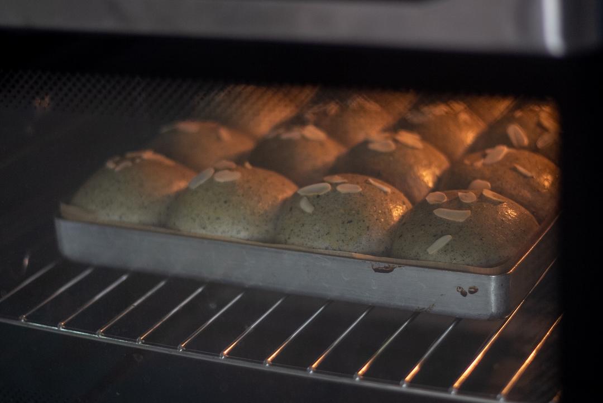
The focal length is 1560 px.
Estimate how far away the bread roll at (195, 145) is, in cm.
97.0
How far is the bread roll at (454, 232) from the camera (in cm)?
85.0
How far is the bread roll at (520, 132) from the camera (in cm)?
92.7
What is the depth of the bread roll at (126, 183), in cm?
92.9
